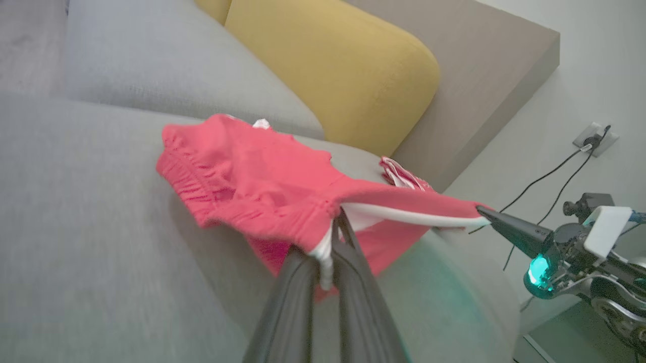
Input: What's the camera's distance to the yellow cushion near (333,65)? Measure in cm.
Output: 79.2 centimeters
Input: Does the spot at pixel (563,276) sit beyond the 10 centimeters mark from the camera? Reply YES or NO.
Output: YES
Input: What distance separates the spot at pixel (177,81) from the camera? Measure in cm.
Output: 45.8 centimeters
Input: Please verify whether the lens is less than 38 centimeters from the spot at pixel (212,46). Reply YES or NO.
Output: NO
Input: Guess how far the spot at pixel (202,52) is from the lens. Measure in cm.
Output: 60.2 centimeters
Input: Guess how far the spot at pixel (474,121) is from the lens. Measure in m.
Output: 0.791 meters
